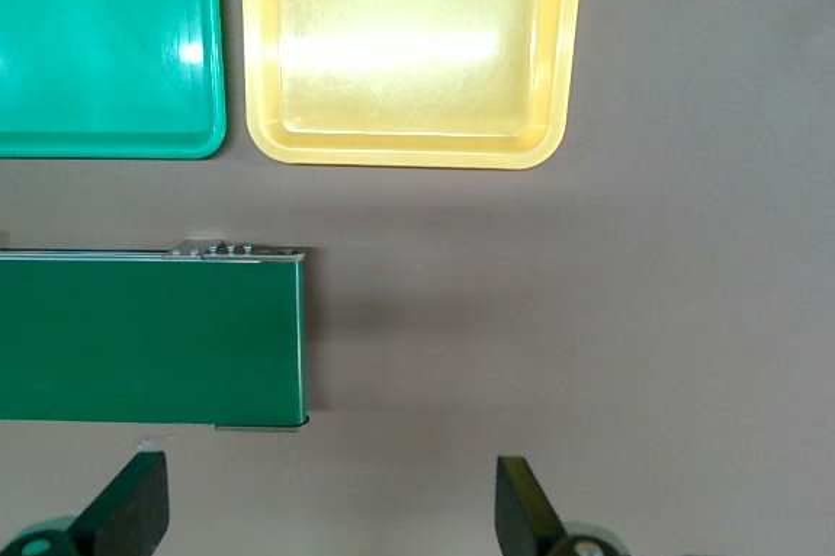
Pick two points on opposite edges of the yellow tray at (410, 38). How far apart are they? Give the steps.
Real size: about 26.4 cm
Edges: (246, 42), (572, 42)
Size in pixels = 572 - 246 = 326 px
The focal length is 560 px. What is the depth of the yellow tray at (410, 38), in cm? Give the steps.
Depth = focal length * real size / size in pixels = 560 * 26.4 / 326 = 45.3 cm
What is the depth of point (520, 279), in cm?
52.6
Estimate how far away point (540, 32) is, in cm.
46.6
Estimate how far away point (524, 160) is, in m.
0.474
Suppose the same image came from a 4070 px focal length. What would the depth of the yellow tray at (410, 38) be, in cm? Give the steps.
Depth = focal length * real size / size in pixels = 4070 * 26.4 / 326 = 329.6 cm
